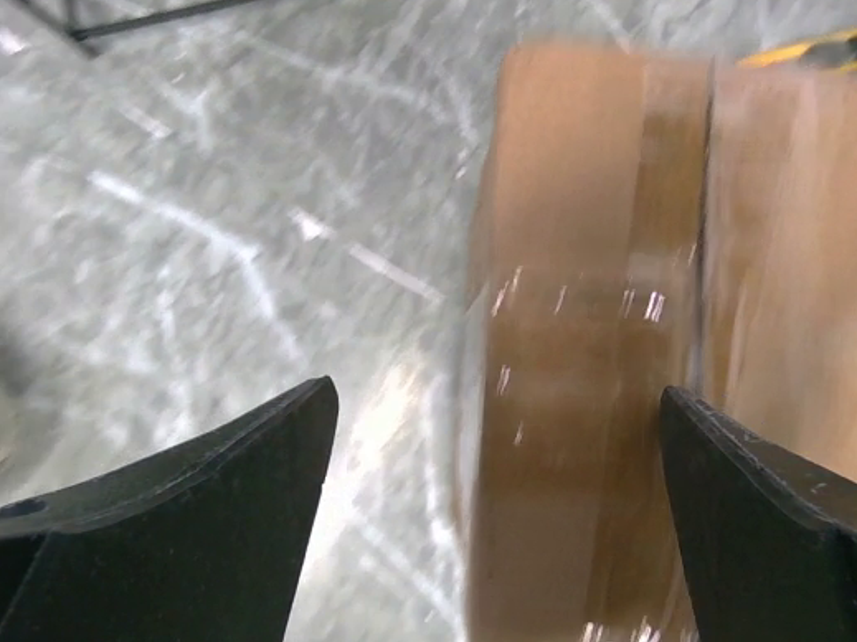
**Looking at this photo directly, which side of the picture is the box at (682, 220) on, left or right?**
Right.

**If the robot kept only the left half of the image, would the part of the box at (682, 220) still be visible?**
No.

